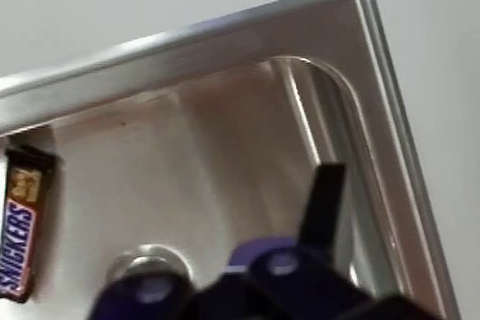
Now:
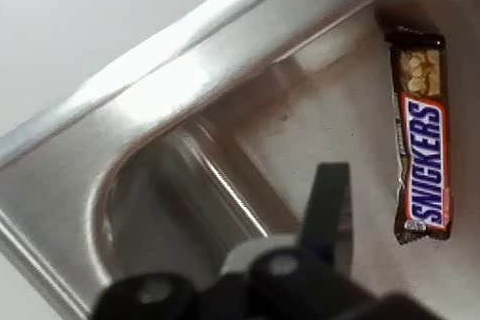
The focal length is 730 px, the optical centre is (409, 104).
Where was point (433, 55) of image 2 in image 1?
[36, 174]
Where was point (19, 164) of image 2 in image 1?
out of view
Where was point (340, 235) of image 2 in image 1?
on the gripper
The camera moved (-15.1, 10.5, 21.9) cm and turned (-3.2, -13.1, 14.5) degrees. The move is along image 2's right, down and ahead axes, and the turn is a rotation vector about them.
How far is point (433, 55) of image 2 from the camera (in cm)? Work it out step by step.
Match in image 1: (36, 174)
Lens distortion: small
Corrected for the turn = (36, 174) rotated by (3.2, 13.1, -14.5) degrees = (249, 193)
Disparity in x = 249 - 433 = -184 px
Pixels from centre = 249 - 409 = -160 px
Depth = (focal length × move right - pixels from centre × move ahead) / disparity = (730 × (-15.1) - (-160) × 21.9) / (-184) = (-11023 - (-3504)) / (-184) = -7519 / (-184) = 40.9 cm
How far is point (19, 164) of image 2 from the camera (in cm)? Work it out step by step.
Match in image 1: out of view, so can't triangulate
Estimated depth ≈ 30.6 cm
